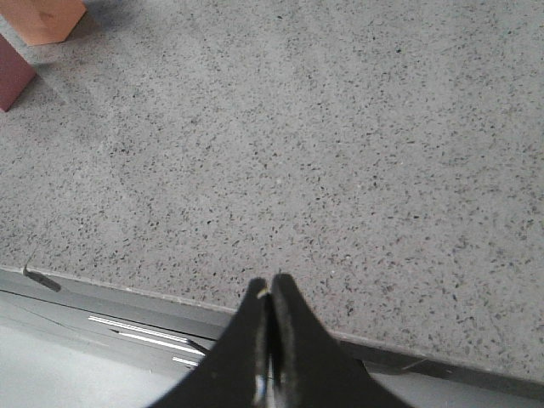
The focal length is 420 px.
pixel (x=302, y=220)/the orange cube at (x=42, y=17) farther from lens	The orange cube at (x=42, y=17).
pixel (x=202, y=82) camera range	37 centimetres.
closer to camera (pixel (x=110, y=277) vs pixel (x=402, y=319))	Pixel (x=402, y=319).
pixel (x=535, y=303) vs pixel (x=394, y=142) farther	Pixel (x=394, y=142).
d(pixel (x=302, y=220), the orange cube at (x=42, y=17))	40 centimetres.
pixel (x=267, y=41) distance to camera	38 centimetres.
